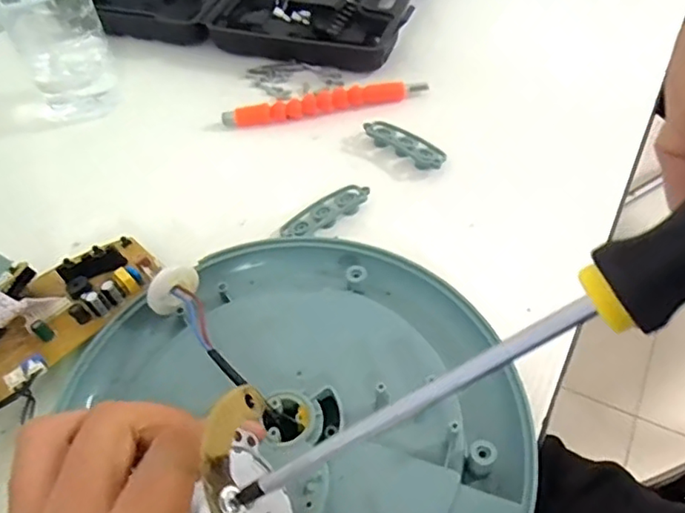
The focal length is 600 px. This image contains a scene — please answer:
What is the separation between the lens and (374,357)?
0.33 metres

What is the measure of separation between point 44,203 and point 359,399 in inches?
11.72

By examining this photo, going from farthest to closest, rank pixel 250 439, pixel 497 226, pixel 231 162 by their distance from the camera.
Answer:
pixel 231 162 → pixel 497 226 → pixel 250 439

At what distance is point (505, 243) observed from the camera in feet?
1.28

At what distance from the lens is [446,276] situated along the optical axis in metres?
0.39

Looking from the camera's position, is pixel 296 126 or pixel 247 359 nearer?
pixel 247 359

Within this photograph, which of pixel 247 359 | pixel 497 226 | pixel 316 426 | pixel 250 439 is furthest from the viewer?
pixel 497 226

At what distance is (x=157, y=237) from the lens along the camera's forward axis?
1.351 ft

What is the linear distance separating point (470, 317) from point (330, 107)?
0.753 feet

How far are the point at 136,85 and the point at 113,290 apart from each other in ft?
0.79

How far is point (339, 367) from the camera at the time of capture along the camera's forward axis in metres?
0.32

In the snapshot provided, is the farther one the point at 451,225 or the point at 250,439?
the point at 451,225

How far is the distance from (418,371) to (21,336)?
235mm

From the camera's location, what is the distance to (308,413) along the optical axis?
300 mm

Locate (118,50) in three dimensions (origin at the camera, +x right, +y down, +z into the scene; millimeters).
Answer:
(-205, -189, 545)

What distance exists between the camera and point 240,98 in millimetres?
501

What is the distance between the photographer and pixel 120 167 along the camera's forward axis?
0.47 m

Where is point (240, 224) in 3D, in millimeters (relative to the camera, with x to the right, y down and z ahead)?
(-71, -22, 418)

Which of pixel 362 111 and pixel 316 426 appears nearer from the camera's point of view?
pixel 316 426

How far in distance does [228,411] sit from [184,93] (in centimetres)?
37.3

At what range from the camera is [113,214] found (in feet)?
1.41

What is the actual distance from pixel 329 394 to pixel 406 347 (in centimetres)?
5.0

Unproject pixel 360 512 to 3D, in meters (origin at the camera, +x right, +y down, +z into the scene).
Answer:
(0.008, 0.116, 0.271)
